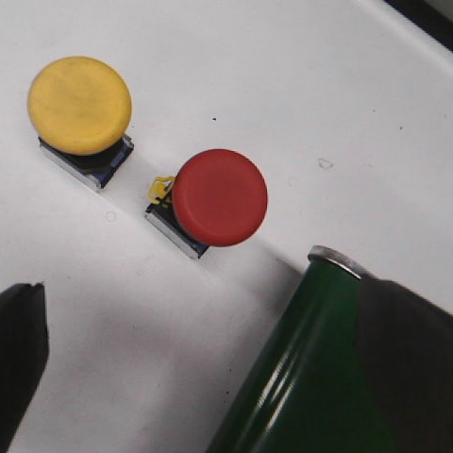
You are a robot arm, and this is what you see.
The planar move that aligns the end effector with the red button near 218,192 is 0.8 cm to the right and 1.4 cm up.
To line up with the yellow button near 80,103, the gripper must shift left.
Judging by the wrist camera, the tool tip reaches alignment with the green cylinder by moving down.
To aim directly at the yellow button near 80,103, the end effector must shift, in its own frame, up.
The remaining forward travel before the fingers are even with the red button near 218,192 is 7.4 cm.
